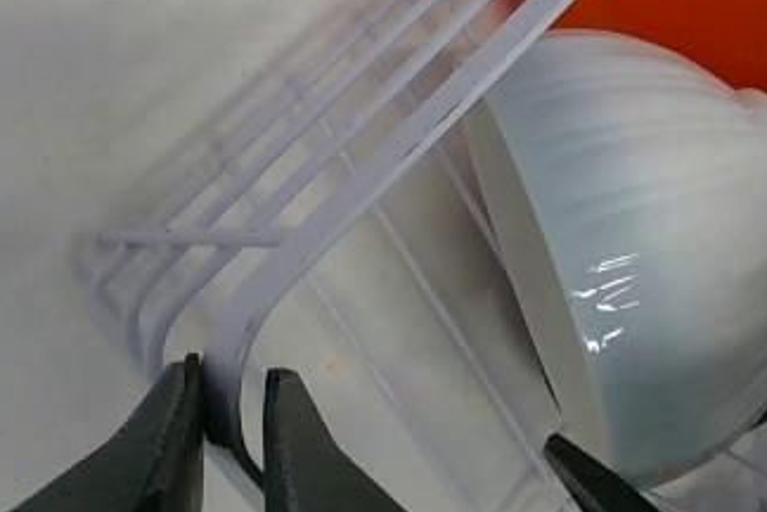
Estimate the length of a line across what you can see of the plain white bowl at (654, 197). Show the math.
Actual size: about 9.4 cm
Opposite edges: (593, 33), (740, 431)
Size in pixels = sqrt((740 - 593)^2 + (431 - 33)^2) = 424 px
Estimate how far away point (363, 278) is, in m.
0.299
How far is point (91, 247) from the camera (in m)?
0.246
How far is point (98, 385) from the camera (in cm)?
25.3
